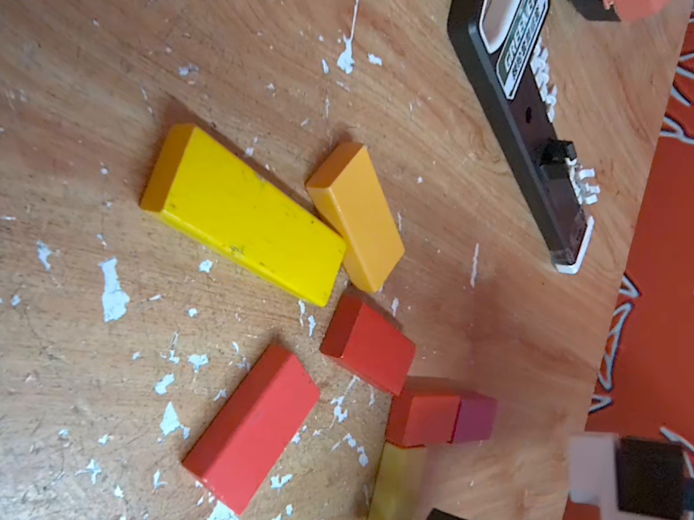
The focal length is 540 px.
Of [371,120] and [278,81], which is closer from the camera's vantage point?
[278,81]

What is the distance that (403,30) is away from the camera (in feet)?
0.901

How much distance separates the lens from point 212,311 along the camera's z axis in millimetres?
204

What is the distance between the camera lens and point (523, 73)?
349 millimetres

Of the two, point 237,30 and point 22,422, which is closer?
point 22,422

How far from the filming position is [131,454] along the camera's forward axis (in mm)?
183

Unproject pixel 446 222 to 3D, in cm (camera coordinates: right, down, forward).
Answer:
(5.8, -1.9, 33.1)

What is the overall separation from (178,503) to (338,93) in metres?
0.175

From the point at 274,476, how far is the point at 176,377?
0.259ft

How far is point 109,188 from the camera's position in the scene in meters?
0.168

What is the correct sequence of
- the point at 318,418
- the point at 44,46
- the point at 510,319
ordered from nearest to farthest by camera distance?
the point at 44,46, the point at 318,418, the point at 510,319

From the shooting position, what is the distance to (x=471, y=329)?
0.379 metres

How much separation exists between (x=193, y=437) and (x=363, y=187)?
0.123 metres

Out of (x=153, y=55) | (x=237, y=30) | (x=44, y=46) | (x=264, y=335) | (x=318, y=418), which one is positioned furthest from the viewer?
(x=318, y=418)

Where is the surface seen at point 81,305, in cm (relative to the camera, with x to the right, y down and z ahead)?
(-8.4, 1.4, 16.4)

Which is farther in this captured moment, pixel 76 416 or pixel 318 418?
pixel 318 418

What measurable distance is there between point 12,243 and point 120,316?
0.040 metres

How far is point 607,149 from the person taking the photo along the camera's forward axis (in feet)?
1.774

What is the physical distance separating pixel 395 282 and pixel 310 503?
119 mm

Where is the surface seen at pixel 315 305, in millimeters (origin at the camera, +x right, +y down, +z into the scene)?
(-15, 21, 250)

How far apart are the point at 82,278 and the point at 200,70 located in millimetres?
78

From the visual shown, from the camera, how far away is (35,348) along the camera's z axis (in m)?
0.154

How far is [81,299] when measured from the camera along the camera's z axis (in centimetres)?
16.3
